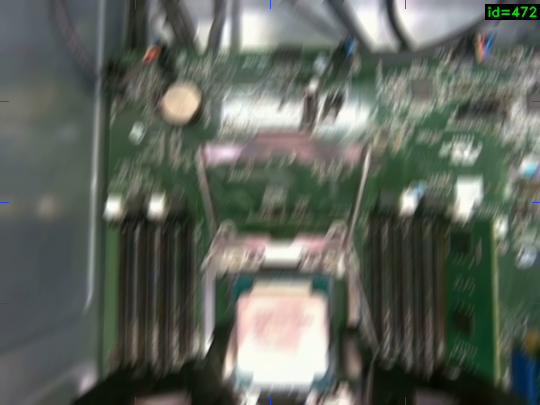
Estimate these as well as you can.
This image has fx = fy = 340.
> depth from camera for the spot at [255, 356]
It's about 15.6 centimeters away.
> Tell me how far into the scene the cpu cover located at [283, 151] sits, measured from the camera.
Around 17.0 centimeters.
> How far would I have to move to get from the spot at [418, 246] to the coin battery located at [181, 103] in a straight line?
approx 13.7 centimeters
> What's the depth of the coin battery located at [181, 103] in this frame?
Its depth is about 16.8 centimeters.
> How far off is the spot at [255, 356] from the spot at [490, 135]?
I get 15.9 centimeters.
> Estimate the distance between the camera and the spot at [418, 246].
Roughly 16.2 centimeters from the viewpoint.
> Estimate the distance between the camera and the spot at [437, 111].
It's about 17.0 centimeters away.
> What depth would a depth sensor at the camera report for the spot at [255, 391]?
15.7 centimeters.
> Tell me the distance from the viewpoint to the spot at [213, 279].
16.5 centimeters or so.
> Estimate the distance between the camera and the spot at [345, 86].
I'd estimate 17.2 centimeters.
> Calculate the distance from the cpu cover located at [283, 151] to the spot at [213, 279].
About 7.3 centimeters, straight-line.
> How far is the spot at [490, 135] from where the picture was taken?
16.8 centimeters from the camera.
